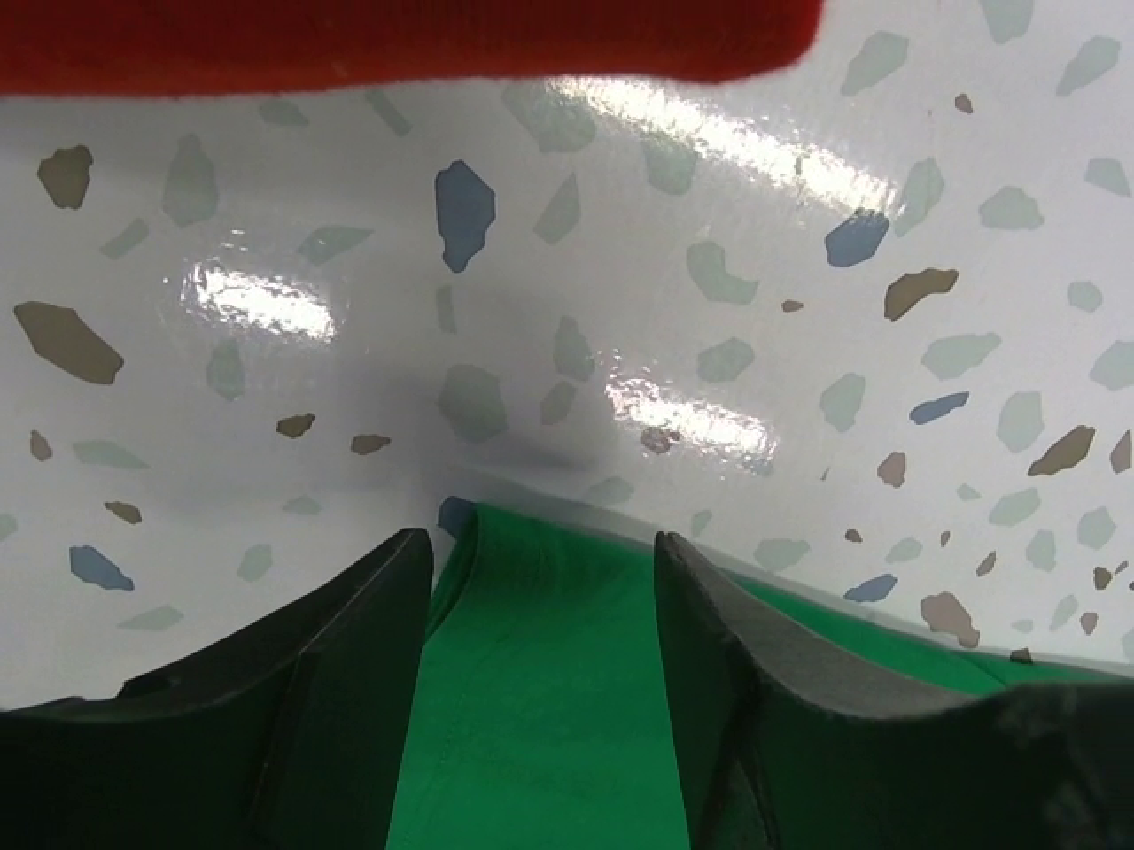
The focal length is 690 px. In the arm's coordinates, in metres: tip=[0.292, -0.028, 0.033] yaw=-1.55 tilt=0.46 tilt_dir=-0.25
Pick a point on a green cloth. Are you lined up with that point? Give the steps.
Green cloth: pixel (537, 744)
Where the gripper would land: (530, 491)
Offset right in the image: about 0.000 m
Offset up in the image: about -0.080 m
Image right, in the arm's axes = (cos(yaw), sin(yaw)) = (cos(-1.55), sin(-1.55)) = (0.021, -1.000)
Image up, in the arm's axes = (-sin(yaw), cos(yaw)) = (1.000, 0.021)
Move = offset right * image right + offset up * image up = 0.000 * (0.021, -1.000) + (-0.080) * (1.000, 0.021) = (-0.080, -0.002) m
Goal = tip + move = (0.292, -0.028) + (-0.080, -0.002) = (0.212, -0.030) m
Distance to move = sqrt((-0.080)^2 + (-0.002)^2) = 0.080 m
Lined up (within 0.02 m)? 0.080 >= 0.02, so no
